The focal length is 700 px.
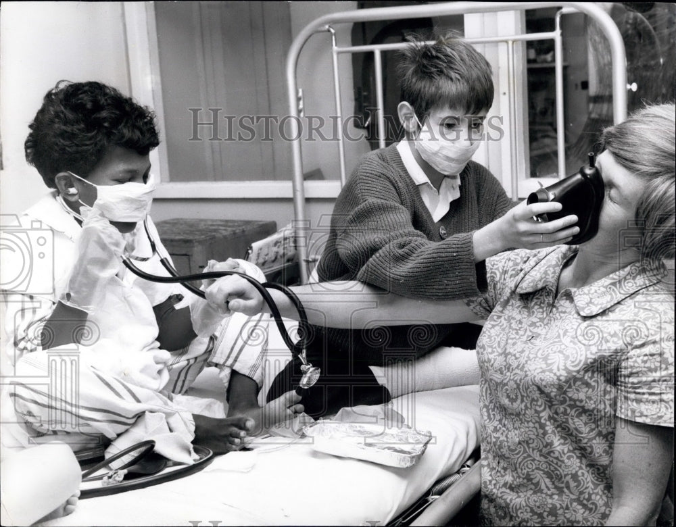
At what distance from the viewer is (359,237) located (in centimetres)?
112

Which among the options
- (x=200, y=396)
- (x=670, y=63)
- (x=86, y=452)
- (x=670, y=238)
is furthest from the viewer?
(x=670, y=63)

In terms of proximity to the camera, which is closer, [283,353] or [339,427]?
[339,427]

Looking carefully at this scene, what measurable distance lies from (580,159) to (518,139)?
17 centimetres

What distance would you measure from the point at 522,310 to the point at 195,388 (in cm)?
63

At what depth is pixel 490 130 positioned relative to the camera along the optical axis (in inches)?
60.5

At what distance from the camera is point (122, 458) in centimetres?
98

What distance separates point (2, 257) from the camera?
39.1 inches

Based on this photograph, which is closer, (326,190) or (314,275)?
(314,275)

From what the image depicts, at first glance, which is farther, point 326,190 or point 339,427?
point 326,190

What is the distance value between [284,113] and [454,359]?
920 millimetres

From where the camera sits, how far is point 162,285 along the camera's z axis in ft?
3.96

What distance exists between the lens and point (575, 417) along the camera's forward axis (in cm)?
88

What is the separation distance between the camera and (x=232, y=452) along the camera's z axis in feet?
3.41

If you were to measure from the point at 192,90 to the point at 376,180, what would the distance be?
2.88ft

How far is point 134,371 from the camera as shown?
3.51 feet

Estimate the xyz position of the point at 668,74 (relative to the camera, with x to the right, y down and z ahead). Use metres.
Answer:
(0.74, -0.42, 1.57)

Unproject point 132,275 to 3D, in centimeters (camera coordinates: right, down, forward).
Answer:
(-34, 2, 115)

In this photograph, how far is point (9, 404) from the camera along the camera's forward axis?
97 centimetres

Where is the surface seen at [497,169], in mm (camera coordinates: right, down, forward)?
(362, -212, 1596)

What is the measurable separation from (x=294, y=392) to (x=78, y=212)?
1.46ft

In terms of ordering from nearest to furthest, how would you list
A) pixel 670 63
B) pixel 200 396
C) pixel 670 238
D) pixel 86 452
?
1. pixel 670 238
2. pixel 86 452
3. pixel 200 396
4. pixel 670 63

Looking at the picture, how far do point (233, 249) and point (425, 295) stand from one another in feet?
2.68
